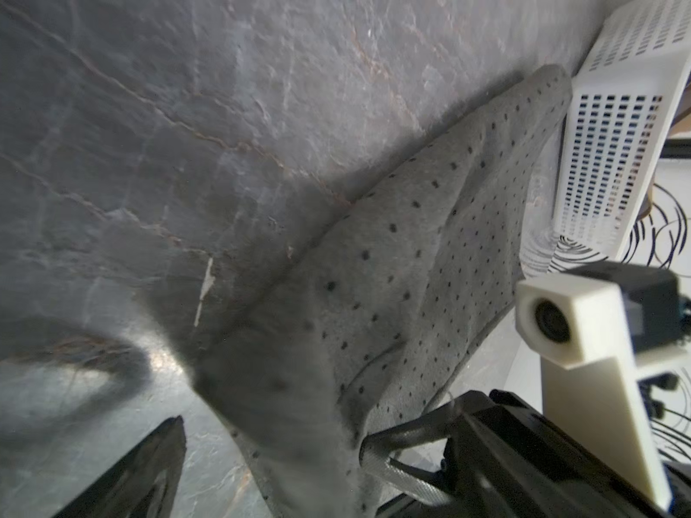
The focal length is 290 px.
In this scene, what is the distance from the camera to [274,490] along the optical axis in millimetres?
149

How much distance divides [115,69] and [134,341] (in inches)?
3.02

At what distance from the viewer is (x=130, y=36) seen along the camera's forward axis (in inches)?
2.83

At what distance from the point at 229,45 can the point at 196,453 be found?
5.98 inches

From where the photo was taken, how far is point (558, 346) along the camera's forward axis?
12.6 cm

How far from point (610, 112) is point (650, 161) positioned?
78 mm

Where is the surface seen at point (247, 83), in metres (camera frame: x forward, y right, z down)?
(0.098, -0.034, -0.057)

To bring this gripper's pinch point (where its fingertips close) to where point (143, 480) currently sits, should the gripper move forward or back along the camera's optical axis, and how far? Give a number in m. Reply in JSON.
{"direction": "back", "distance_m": 0.027}

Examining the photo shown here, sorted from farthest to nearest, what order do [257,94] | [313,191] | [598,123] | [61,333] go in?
[598,123] → [313,191] → [257,94] → [61,333]

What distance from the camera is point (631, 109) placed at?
0.391 metres

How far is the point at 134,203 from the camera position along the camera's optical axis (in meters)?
0.082

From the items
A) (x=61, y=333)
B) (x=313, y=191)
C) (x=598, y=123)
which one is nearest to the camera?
(x=61, y=333)

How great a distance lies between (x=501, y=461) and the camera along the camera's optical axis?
7.4 cm

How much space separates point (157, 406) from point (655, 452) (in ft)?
0.591

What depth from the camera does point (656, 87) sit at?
14.29 inches

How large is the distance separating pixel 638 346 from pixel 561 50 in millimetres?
369

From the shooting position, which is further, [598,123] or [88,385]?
[598,123]

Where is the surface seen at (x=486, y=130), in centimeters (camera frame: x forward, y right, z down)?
(22.2, 10.1, -8.7)

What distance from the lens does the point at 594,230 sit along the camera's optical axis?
0.538 metres

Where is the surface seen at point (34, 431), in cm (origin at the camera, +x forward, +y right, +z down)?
(7.7, -9.2, 4.8)

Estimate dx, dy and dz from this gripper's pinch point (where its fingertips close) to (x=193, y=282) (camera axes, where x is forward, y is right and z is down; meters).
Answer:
(0.007, -0.047, -0.043)

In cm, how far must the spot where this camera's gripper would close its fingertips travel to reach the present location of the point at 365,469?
9.0

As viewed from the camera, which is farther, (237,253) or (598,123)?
(598,123)

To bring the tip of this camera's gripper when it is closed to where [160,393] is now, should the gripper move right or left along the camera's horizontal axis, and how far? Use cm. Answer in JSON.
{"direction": "left", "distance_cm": 6.0}

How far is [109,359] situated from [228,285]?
0.145ft

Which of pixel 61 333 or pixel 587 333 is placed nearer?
pixel 61 333

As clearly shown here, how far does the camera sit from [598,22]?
1.452 feet
